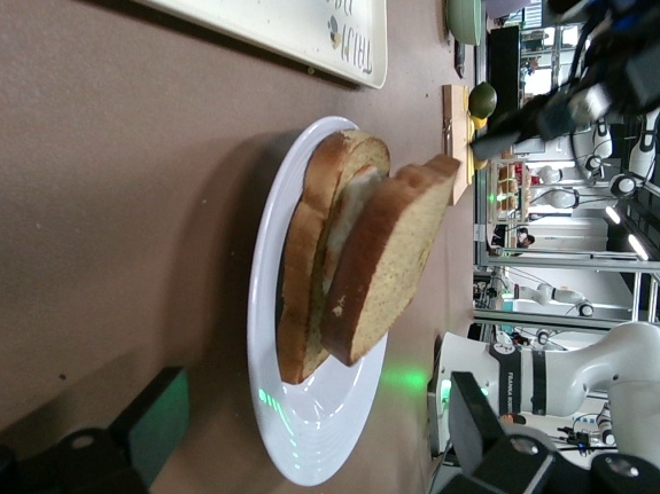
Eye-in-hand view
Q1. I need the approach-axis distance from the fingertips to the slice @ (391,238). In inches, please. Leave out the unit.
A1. 1.8

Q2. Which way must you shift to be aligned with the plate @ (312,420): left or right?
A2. left

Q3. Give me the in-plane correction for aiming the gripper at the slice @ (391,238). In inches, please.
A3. right by 1.2; up by 2.1

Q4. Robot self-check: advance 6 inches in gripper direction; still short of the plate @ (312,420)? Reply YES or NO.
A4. NO

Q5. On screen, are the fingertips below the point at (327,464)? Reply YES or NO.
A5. NO

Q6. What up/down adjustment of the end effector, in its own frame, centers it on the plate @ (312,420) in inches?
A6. down by 2.4

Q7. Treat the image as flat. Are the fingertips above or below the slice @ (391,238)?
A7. below

